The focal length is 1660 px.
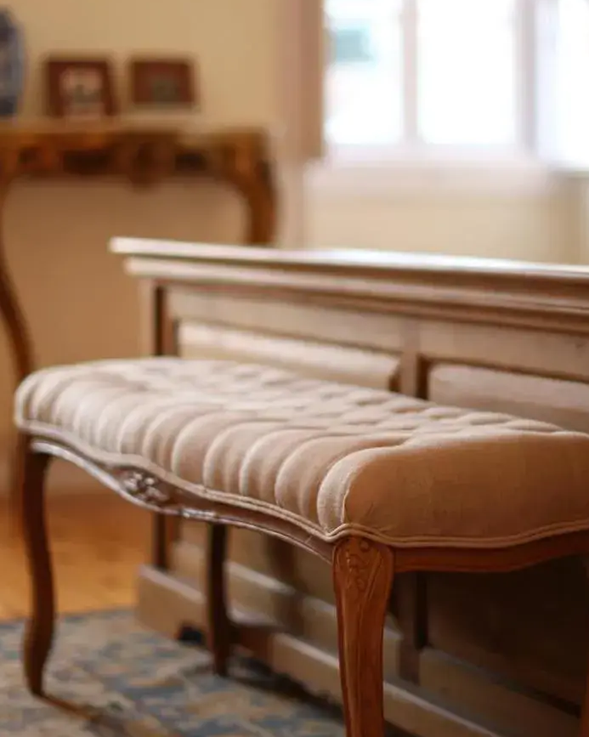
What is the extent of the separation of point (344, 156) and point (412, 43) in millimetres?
543

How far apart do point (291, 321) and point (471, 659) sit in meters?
0.82

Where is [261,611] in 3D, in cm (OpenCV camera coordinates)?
(-6, 45, 313)

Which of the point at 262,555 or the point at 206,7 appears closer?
the point at 262,555

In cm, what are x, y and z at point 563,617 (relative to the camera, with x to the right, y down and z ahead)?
(36, 33, 223)

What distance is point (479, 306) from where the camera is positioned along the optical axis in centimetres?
234

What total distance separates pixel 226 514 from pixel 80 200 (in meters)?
3.38

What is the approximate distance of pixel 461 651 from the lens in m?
2.48

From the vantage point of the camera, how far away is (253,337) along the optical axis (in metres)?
3.20

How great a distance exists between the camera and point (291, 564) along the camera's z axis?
3.02m

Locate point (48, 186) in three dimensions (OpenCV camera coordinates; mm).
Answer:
(-798, -591, 5406)

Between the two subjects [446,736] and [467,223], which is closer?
[446,736]

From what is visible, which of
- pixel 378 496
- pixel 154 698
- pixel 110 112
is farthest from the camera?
pixel 110 112

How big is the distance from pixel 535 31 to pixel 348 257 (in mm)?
3892

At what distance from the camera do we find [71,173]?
4.84m

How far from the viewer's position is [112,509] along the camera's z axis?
16.6ft

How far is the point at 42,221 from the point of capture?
5.43m

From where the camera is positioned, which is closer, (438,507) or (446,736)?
(438,507)

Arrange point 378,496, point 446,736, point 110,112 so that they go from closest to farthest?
point 378,496
point 446,736
point 110,112

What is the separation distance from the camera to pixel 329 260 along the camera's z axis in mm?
2708

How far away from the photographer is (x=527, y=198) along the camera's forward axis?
20.6 feet

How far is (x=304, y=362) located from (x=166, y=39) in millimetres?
2840

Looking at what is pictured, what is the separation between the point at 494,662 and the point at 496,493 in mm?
539
